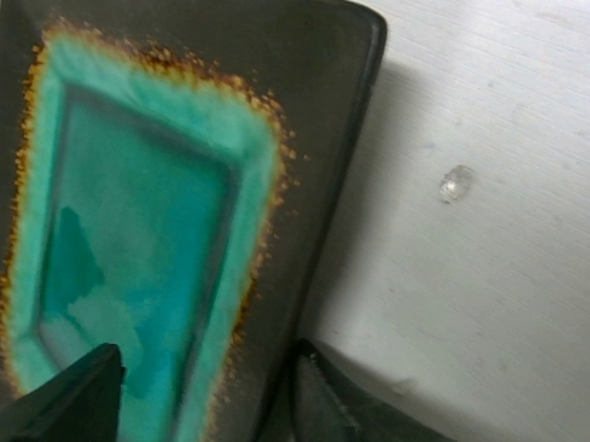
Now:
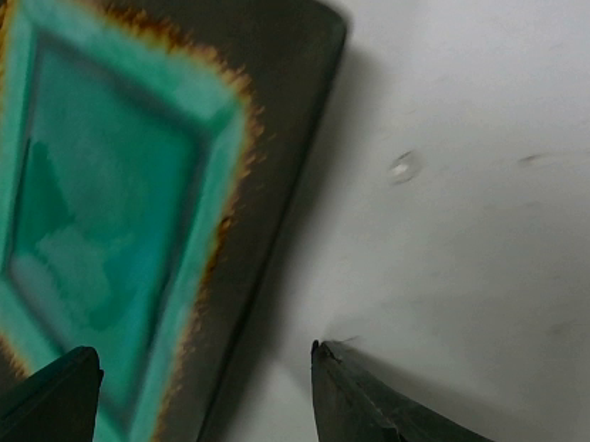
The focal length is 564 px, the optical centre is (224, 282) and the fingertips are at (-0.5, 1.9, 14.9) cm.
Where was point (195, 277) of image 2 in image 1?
[228, 319]
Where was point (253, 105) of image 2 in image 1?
[284, 129]
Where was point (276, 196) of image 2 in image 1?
[312, 220]
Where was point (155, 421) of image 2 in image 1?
out of view
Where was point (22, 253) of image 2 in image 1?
[52, 315]
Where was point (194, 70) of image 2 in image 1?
[221, 102]
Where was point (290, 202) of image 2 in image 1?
[327, 225]
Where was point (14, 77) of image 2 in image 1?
[44, 133]
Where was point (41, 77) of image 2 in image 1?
[70, 130]
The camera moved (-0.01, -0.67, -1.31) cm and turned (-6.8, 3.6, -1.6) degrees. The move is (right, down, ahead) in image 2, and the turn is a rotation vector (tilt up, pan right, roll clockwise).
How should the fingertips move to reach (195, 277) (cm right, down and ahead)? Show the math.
In image 1: (228, 319)
Lens distortion: small
Without the rotation = (228, 319) rotated by (6.8, -3.6, 1.6) degrees = (192, 252)
Shift in y = 252 - 277 = -25 px
Pixels from centre = 252 - 282 = -30 px
Depth = (focal length * move down - pixels from centre * move ahead) / shift = (564 * (-0.67) - (-30) * (-1.31)) / (-25) = (-377.88 - 39.3) / (-25) = -417.18 / (-25) = 16.7 cm
Right of the camera = (x - centre x) * depth / focal length = (195 - 224) * 16.7 / 564 = -0.9 cm
Down from the camera = (y - centre y) * depth / focal length = (277 - 282) * 16.7 / 564 = -0.1 cm
From the fingertips = (right, down, depth) - fingertips = (-0.9, -0.1, 16.7) - (-0.5, 1.9, 14.9) = (-0.4, -2.0, 1.8) cm
Would the fingertips close on that exact spot? no
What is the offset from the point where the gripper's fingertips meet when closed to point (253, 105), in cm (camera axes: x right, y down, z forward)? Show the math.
In image 1: (284, 129)
Lens distortion: small
Without the rotation = (284, 129) rotated by (6.8, -3.6, 1.6) degrees = (255, 57)
Shift in y = 57 - 105 = -48 px
Pixels from centre = 57 - 282 = -225 px
Depth = (focal length * move down - pixels from centre * move ahead) / shift = (564 * (-0.67) - (-225) * (-1.31)) / (-48) = (-377.88 - 294.75) / (-48) = -672.63 / (-48) = 14.0 cm
Right of the camera = (x - centre x) * depth / focal length = (253 - 224) * 14.0 / 564 = 0.7 cm
Down from the camera = (y - centre y) * depth / focal length = (105 - 282) * 14.0 / 564 = -4.4 cm
From the fingertips = (right, down, depth) - fingertips = (0.7, -4.4, 14.0) - (-0.5, 1.9, 14.9) = (1.2, -6.3, -0.9) cm
Would the fingertips close on that exact spot? no
